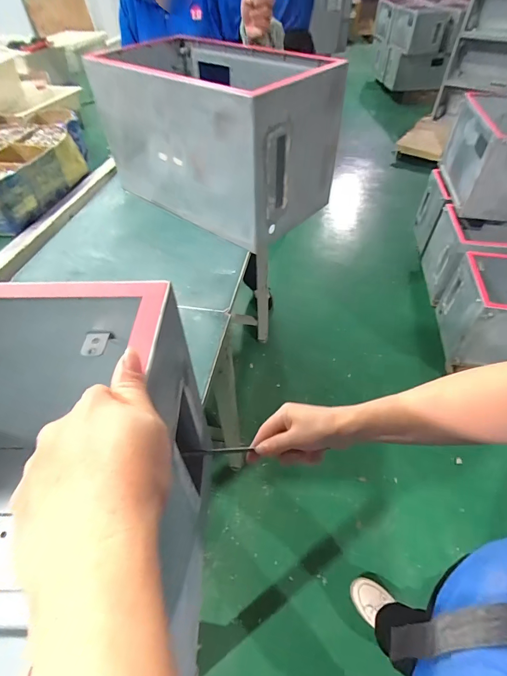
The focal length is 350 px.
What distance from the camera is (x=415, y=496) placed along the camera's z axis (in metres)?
1.121

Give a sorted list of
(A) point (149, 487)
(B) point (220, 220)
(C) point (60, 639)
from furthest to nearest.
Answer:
(B) point (220, 220) > (A) point (149, 487) > (C) point (60, 639)

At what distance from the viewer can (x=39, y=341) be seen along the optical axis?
350 mm

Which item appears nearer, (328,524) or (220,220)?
(220,220)

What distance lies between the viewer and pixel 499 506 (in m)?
1.072

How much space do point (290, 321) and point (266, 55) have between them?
3.105ft

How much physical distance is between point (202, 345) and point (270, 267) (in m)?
1.166

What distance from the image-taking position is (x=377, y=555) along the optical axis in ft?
3.381

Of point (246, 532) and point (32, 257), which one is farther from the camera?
point (246, 532)

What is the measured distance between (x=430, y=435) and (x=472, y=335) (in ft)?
3.349

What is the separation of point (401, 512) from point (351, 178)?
212.9 centimetres

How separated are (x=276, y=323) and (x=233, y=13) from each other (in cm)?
101.4

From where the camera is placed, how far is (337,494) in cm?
114.6

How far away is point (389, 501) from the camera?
3.671 ft

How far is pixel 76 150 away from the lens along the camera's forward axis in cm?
103.3

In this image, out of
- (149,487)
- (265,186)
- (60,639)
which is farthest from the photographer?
(265,186)

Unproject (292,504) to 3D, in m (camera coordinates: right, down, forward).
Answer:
(0.127, 0.544, 1.145)

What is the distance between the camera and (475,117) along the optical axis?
1471mm

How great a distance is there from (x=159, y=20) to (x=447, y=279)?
4.190 feet

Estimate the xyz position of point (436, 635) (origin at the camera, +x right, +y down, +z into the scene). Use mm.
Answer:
(184, 300, 353)

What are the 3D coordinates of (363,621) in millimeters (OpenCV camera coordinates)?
(290, 750, 927)

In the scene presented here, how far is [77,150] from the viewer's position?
1.038 m
